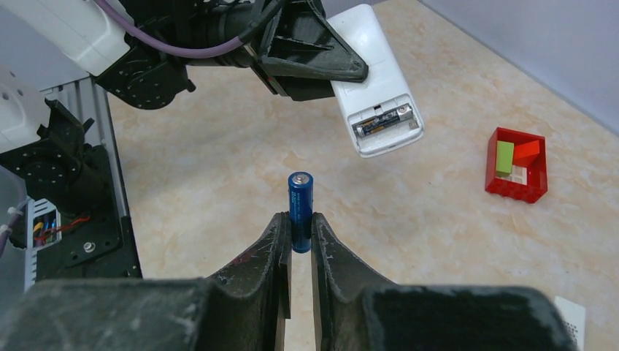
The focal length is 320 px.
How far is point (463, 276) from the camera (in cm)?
37.3
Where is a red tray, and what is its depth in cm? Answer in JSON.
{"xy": [515, 194], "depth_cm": 41.9}
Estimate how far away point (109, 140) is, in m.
0.527
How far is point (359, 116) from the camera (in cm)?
24.1
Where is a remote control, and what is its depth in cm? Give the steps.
Location: (374, 80)
Edge pixels: (335, 94), (400, 68)
Apparent size = √((400 - 335)² + (94 - 68)²) = 70 px
Real size ≈ 5.3 cm
Distance = focal length · real size / apparent size = 320 · 5.3 / 70 = 24.2 cm
